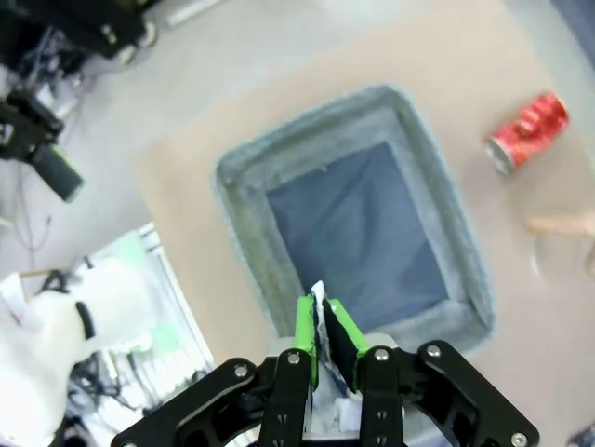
### Find which of pixel (185, 74) and pixel (537, 363) lies farther from the camera.
Pixel (185, 74)

### Of pixel (59, 104) and pixel (94, 287), which has the smaller depth?
Pixel (94, 287)

### depth of pixel (83, 206)
I need it in inches. A rough figure will do.
58 inches

### What's the distance to pixel (445, 202) from the camera position in inches? A rough figure will do.
13 inches

### Estimate, in the real 3D scene, the distance from pixel (94, 287) to pixel (185, 74). I need it in inches. A rough figure will do.
47 inches

### In the actual world, pixel (59, 104) is how far from pixel (445, 202) in inches? A rough figure will do.
78 inches

